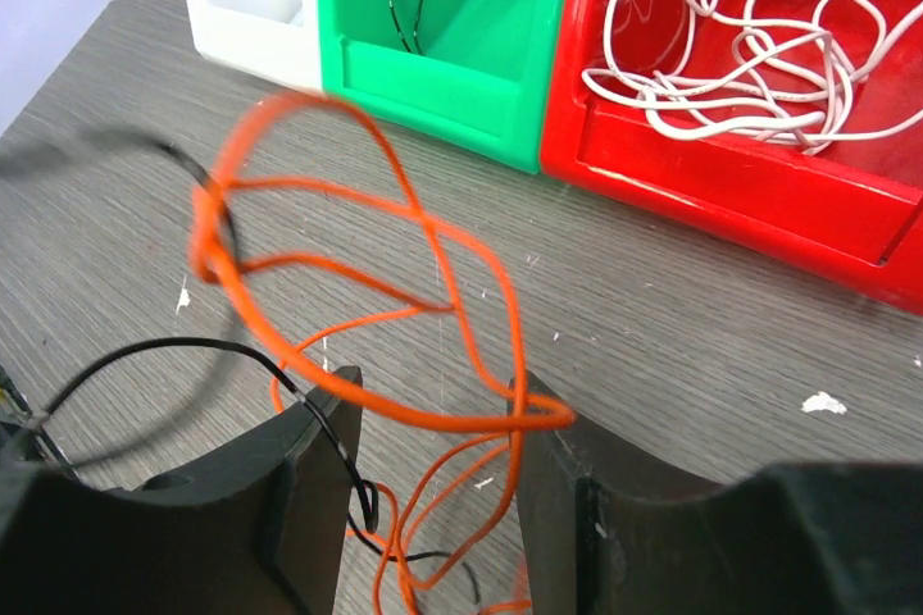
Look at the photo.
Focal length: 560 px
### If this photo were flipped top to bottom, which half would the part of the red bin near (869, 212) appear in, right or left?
right

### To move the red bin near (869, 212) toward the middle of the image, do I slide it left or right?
left

